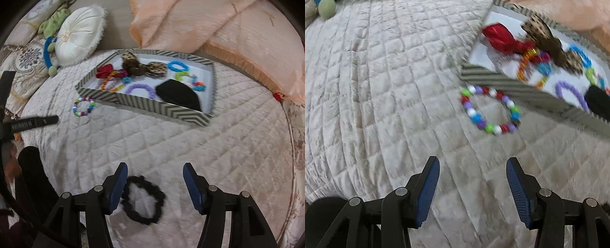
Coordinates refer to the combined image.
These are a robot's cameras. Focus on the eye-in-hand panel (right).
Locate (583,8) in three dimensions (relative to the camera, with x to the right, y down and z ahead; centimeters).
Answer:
(32.0, -30.6, 25.1)

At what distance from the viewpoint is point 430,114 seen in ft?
0.601

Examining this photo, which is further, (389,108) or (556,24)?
(556,24)

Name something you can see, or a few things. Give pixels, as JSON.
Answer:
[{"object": "multicoloured bead bracelet", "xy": [474, 113]}]

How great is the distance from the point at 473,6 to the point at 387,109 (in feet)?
0.993

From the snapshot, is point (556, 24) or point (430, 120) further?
point (556, 24)

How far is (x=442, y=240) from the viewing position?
0.135 m

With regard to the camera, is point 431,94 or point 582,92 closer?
point 431,94

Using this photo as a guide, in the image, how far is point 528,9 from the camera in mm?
260

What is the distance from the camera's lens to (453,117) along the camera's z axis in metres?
0.184

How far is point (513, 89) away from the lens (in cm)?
18.7

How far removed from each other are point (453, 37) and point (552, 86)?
0.592 feet

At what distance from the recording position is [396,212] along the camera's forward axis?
0.063m

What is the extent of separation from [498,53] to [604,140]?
23.4cm

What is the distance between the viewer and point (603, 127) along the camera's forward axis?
0.178 m

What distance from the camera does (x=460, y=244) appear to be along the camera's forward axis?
0.134 metres

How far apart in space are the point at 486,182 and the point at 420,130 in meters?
0.087

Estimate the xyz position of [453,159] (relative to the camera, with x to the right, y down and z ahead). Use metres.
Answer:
(-0.004, 0.036, 0.164)
